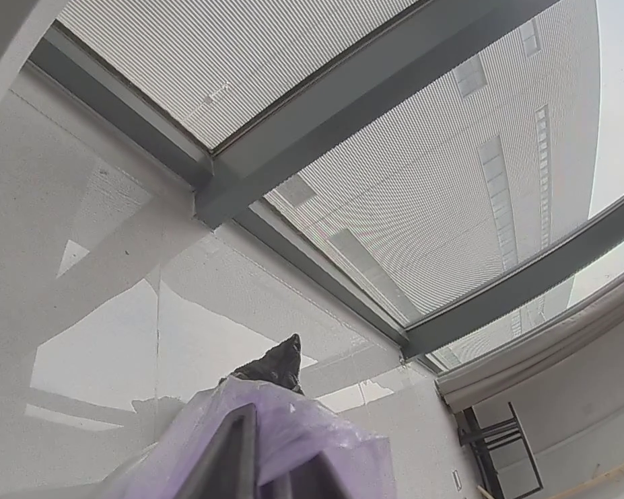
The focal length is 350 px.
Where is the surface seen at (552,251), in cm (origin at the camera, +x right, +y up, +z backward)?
(113.1, -1.9, -150.1)

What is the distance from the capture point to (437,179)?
977 millimetres

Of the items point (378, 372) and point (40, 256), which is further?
point (378, 372)

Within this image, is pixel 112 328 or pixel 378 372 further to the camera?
pixel 378 372

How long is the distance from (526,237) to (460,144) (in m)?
0.696

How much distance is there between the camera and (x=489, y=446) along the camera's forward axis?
275.9 centimetres

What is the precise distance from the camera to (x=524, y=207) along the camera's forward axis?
46.77 inches

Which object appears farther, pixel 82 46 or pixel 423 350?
pixel 423 350

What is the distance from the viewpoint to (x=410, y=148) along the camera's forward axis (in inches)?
34.26

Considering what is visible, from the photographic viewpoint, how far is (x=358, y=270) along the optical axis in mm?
1218

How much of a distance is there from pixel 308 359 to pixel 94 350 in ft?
1.797

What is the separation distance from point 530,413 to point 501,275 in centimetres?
202.3

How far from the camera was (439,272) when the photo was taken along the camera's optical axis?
136.5cm

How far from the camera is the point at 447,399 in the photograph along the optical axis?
2249 mm

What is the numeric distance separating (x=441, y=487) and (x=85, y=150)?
1.800 meters

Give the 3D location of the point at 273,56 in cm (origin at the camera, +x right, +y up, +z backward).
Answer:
(-6.5, 37.3, -61.3)

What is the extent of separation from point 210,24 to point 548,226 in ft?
4.749

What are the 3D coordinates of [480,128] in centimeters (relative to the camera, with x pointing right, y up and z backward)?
(45.7, 31.5, -87.1)

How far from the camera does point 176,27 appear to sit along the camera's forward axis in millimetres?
521

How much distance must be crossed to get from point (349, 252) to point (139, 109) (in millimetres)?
763

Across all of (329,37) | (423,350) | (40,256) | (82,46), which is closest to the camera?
(40,256)

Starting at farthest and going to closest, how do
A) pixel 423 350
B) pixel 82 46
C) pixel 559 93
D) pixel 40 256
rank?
pixel 423 350 → pixel 559 93 → pixel 82 46 → pixel 40 256

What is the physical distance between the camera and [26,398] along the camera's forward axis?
0.251 metres
